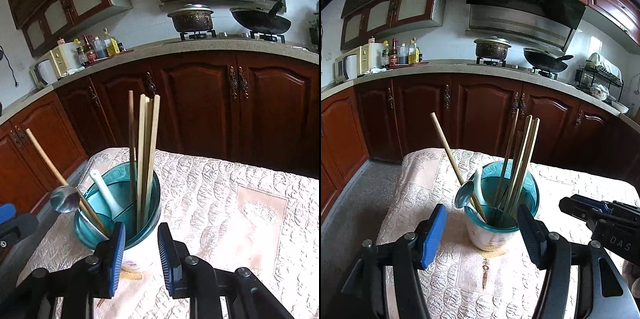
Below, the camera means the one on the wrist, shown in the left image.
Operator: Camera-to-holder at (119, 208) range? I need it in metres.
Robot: 0.256m
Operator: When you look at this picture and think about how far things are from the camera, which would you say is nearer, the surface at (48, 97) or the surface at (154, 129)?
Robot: the surface at (154, 129)
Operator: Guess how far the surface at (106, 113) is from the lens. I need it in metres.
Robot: 1.079m
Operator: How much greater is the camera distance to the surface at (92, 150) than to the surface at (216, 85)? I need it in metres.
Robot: 0.673m
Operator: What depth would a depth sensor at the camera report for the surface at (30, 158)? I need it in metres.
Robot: 0.971m
